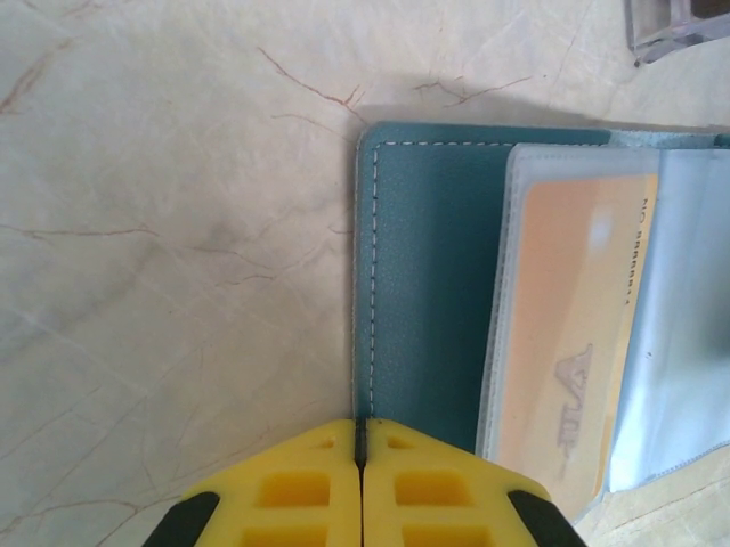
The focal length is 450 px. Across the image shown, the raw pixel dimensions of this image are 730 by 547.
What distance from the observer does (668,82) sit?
0.107m

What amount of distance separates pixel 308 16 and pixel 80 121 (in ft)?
0.124

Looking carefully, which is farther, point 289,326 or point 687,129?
point 687,129

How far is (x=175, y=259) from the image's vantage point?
0.235 ft

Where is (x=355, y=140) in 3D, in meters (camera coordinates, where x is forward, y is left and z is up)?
(0.079, 0.001, 0.024)

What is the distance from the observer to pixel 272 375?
0.274ft

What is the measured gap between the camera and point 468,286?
0.303 ft

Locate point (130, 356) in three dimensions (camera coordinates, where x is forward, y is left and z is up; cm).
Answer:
(7.2, 3.7, -1.3)

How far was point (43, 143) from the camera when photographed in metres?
0.061

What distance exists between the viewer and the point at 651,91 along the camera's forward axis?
0.346ft

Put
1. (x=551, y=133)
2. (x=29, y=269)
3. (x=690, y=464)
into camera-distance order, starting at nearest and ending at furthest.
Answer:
(x=29, y=269)
(x=551, y=133)
(x=690, y=464)

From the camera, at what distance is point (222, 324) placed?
3.05 inches

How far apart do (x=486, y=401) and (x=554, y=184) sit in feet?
0.143

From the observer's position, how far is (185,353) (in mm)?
76

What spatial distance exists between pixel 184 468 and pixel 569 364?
8.1 cm

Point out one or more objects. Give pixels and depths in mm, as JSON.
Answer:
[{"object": "card holder", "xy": [422, 285], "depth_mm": 89}]

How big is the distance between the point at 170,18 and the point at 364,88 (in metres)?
0.031

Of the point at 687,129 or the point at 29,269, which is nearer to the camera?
the point at 29,269
